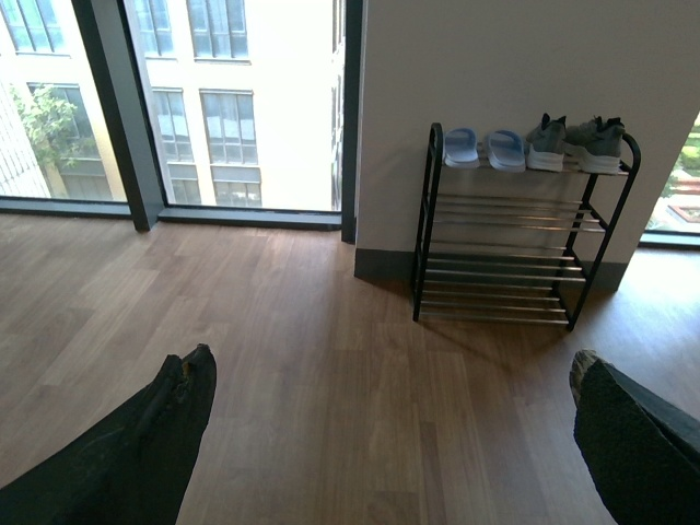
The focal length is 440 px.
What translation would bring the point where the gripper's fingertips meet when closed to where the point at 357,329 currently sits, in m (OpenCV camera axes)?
(0.012, 0.148, 1.112)

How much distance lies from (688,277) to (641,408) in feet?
5.674

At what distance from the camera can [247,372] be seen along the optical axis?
3.522 ft

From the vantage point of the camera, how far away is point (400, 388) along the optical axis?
1031 millimetres

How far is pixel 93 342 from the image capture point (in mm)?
1163

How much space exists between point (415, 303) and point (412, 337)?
107mm

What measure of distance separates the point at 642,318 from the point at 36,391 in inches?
63.47

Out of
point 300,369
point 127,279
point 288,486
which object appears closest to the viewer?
point 288,486

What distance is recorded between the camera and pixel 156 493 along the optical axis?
0.076 metres

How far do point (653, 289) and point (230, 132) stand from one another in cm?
160.6

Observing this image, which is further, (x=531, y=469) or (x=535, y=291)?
(x=535, y=291)

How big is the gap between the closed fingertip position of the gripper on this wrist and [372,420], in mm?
911

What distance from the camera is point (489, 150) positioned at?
3.452ft

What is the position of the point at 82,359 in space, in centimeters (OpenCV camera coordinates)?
(-68.6, 23.3, 111.2)

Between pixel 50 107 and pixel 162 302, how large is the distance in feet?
3.404

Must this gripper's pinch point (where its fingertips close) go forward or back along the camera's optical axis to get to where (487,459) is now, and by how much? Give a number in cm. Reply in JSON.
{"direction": "forward", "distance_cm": 77.5}

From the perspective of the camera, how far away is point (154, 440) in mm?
74

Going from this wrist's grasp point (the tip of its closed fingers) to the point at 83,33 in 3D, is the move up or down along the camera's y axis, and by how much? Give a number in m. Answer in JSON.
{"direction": "up", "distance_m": 0.766}

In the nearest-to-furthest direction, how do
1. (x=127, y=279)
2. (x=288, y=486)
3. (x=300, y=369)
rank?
(x=288, y=486) → (x=300, y=369) → (x=127, y=279)

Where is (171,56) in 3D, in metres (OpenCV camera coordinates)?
(-0.656, -0.781, 1.593)

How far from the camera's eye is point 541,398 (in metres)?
1.006

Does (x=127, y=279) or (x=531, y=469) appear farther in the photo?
(x=127, y=279)

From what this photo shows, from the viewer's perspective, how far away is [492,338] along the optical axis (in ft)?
3.882

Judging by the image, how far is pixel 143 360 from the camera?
1.108m

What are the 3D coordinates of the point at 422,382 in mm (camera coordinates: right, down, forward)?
(176, 273, 1048)

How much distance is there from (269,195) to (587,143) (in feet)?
4.044
